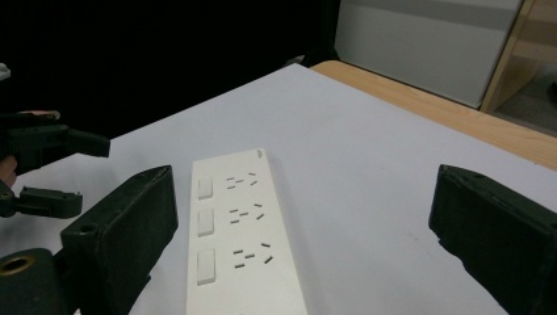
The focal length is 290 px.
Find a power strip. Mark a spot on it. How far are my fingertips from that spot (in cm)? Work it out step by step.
Where the fingertips would meet: at (300, 173), depth ~ 11.2 cm
Power strip: at (242, 274), depth ~ 21.9 cm
Forward = object depth - fingertip depth = 21.9 - 11.2 = 10.7 cm
Right of the fingertips ~ -3.6 cm
Down from the fingertips ~ 8.4 cm
Straight-line distance = sqrt(forward**2 + right**2 + down**2) = sqrt(10.7**2 + (-3.6)**2 + 8.4**2) = 14.1 cm
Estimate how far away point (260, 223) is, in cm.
25.4
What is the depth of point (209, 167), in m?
0.32
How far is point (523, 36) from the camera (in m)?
1.08
